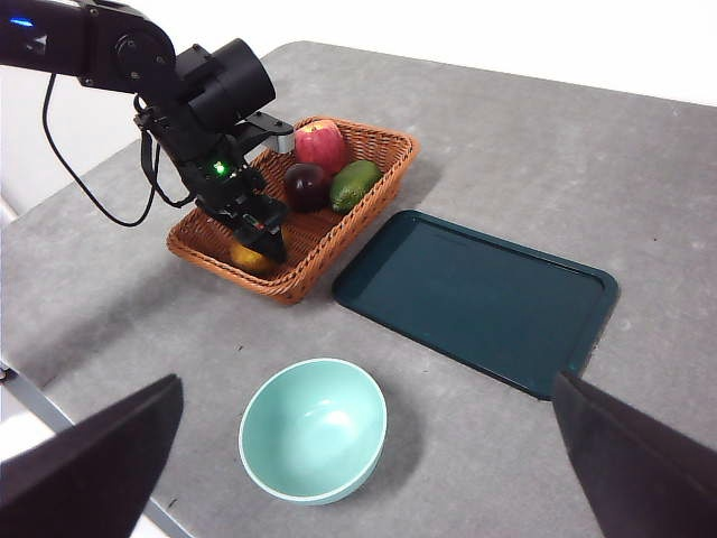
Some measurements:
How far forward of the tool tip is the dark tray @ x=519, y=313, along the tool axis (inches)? Roughly 13.8 in.
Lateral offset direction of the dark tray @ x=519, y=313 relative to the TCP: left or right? Right.
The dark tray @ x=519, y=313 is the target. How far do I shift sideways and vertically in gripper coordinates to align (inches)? Right: 6.0 in / down: 6.1 in.
